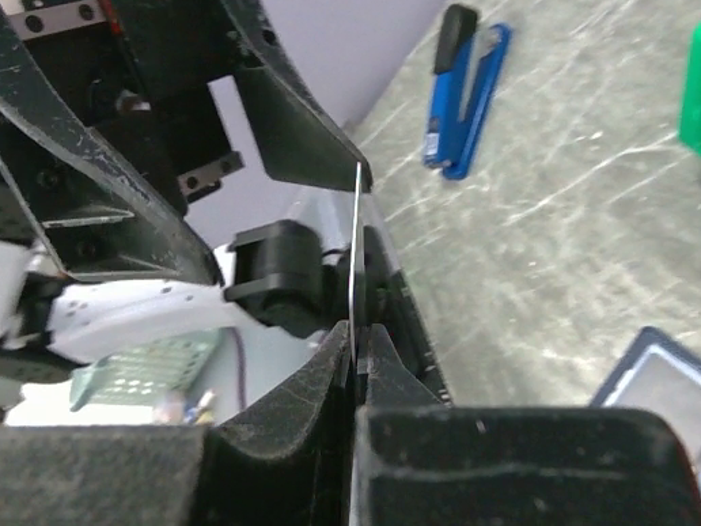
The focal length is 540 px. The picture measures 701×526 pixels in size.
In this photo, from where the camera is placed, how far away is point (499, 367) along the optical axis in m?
0.389

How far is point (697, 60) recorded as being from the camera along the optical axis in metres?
0.250

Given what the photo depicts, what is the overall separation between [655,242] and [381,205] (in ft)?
1.049

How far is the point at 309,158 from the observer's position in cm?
23.8

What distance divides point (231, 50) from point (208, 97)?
0.025 meters

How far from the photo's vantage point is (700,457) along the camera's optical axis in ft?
0.856

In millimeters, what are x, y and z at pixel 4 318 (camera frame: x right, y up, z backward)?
(-283, -46, -452)

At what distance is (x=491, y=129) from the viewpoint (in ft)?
1.549

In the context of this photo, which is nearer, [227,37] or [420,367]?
[227,37]

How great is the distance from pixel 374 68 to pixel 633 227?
42.0cm

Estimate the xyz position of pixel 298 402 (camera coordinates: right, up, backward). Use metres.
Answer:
(-0.009, -0.024, -0.092)

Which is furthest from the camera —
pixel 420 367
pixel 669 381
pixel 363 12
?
pixel 363 12

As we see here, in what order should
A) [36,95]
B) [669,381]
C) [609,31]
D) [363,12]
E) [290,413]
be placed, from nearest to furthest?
1. [290,413]
2. [36,95]
3. [669,381]
4. [609,31]
5. [363,12]

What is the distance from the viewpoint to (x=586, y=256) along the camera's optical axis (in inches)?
13.87

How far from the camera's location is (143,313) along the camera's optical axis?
47.0 centimetres

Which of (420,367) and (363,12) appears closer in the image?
(420,367)

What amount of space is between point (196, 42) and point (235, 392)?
618 mm

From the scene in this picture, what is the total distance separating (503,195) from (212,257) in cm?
31.6

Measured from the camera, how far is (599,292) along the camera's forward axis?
0.336m

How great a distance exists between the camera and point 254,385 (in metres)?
0.733

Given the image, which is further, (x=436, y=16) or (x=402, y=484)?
(x=436, y=16)

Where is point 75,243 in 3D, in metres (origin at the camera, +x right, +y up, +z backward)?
(-0.106, 0.007, -0.212)

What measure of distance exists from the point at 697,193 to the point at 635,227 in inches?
1.59
